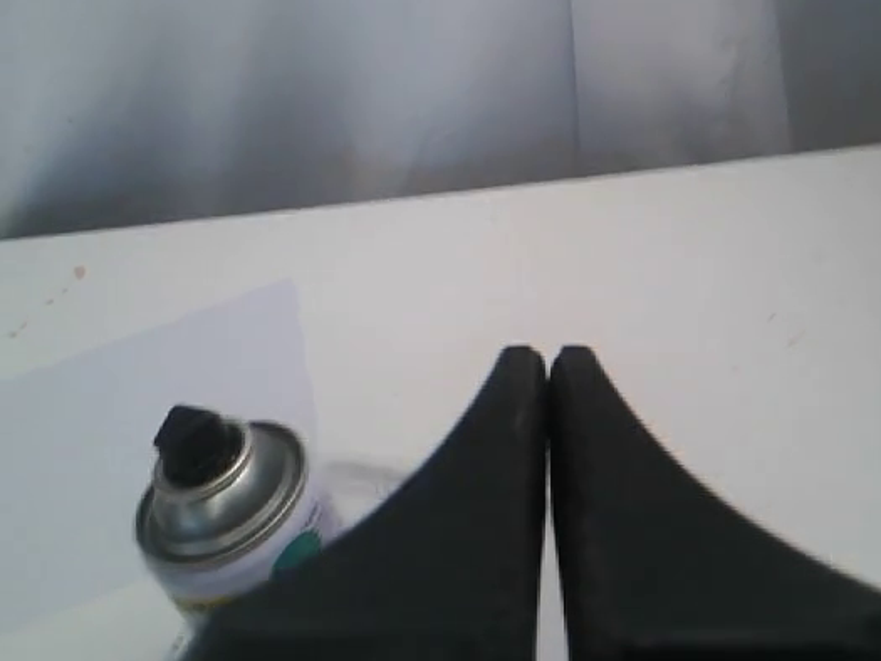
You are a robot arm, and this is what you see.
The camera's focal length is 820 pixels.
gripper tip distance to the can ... 18.4 centimetres
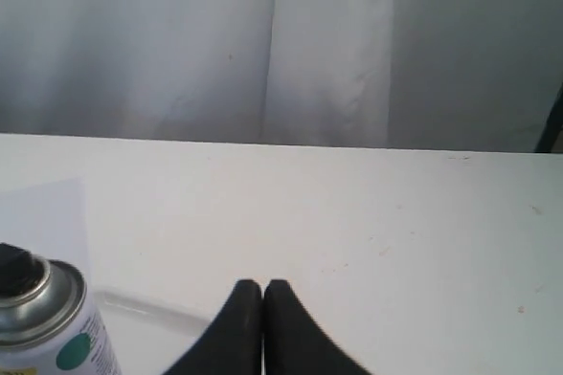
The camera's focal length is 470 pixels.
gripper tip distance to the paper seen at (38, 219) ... 44.2 centimetres
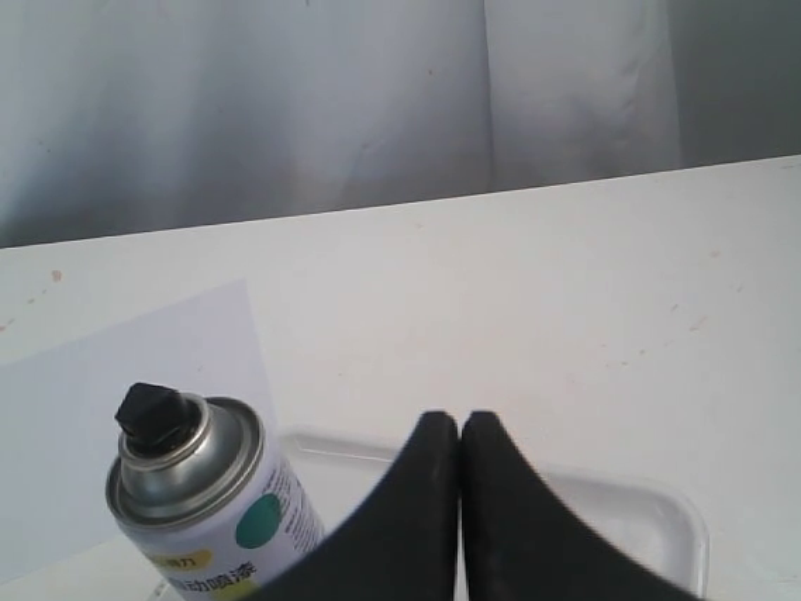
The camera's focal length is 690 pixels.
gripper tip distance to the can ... 14.7 centimetres
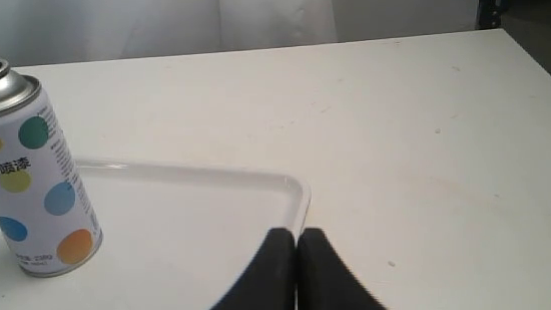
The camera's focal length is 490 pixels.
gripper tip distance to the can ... 25.4 centimetres
